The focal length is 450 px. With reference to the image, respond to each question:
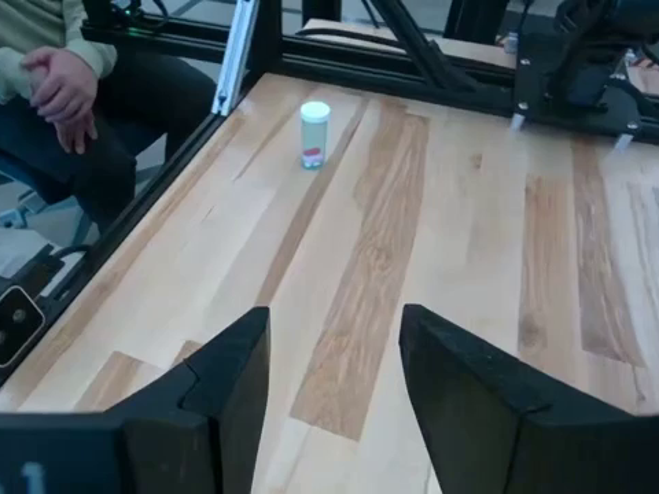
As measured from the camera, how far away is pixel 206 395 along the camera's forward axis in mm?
62

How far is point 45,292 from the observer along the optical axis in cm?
32.8

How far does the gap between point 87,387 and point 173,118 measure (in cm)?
87.4

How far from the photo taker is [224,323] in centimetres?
32.2

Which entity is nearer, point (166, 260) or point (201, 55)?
point (166, 260)

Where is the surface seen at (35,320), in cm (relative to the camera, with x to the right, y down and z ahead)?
(-20.3, 5.1, 29.1)

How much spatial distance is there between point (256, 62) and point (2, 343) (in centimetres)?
42.7

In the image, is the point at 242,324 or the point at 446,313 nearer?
the point at 242,324

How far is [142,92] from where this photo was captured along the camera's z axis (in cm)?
97.5

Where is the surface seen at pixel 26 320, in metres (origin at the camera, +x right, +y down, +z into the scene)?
(-0.204, 0.049, 0.284)

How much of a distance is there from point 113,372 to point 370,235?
227 millimetres

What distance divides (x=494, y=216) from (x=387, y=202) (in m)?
0.096

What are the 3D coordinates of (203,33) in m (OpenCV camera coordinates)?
(-0.172, -0.292, 0.597)

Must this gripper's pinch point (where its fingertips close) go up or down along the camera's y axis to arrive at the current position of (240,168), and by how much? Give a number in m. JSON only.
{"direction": "up", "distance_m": 0.098}

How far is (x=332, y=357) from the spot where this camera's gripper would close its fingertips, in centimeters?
20.8

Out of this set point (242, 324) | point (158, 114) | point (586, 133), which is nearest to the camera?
point (242, 324)

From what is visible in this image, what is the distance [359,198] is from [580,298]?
0.197 metres

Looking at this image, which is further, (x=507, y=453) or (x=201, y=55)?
(x=201, y=55)

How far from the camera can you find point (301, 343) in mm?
315

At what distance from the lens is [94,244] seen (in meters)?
0.361

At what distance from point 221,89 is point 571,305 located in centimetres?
40.8

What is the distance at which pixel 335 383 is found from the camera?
0.976 feet

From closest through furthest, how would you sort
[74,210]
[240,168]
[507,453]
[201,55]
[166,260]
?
[507,453]
[166,260]
[240,168]
[201,55]
[74,210]

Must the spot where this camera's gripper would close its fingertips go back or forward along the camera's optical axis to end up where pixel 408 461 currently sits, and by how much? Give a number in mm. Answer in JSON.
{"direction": "forward", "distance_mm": 158}

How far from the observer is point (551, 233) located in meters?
0.402

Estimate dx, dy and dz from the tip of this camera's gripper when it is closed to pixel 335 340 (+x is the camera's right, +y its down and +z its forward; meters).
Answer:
(0.002, 0.048, 0.209)

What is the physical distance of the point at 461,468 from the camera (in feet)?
0.255
